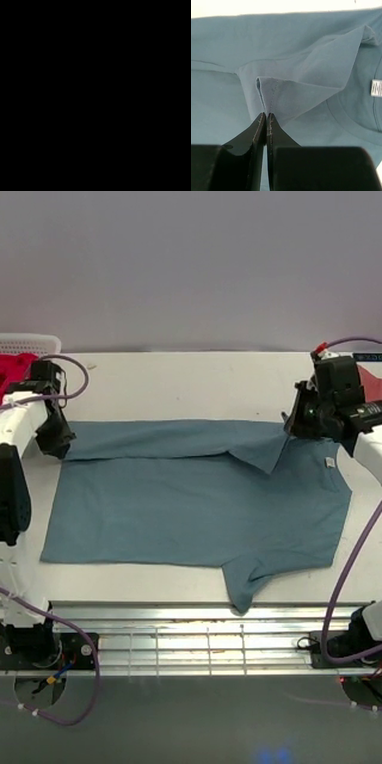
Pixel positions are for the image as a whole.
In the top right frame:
- the neck label at 377,87 distance from lens (millimeters): 272
- the surface at 372,23 distance from viewpoint (millimeters): 281
- sensor-to-surface at 253,135 distance (millimeters): 93
- the surface at 251,70 observed depth (millimeters): 318
- the surface at 251,70 distance from the neck label at 377,87 (millimeters): 220
- farther from lens, the surface at 352,69 or the surface at 233,111: surface at 233,111
- the surface at 232,26 depth from viewpoint (millimeters): 333
- range to the surface at 262,67 (millimeters): 315
